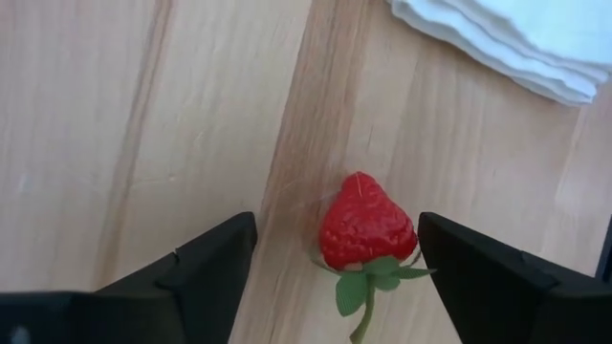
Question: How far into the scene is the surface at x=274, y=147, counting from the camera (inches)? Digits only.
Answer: 3.8

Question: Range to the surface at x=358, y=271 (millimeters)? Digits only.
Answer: 87

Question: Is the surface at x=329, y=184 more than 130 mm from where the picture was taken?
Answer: no

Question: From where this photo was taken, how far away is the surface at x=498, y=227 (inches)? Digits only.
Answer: 5.0

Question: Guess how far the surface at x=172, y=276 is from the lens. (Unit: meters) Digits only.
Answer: 0.063

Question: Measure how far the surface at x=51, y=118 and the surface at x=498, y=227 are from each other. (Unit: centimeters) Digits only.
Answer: 15.7

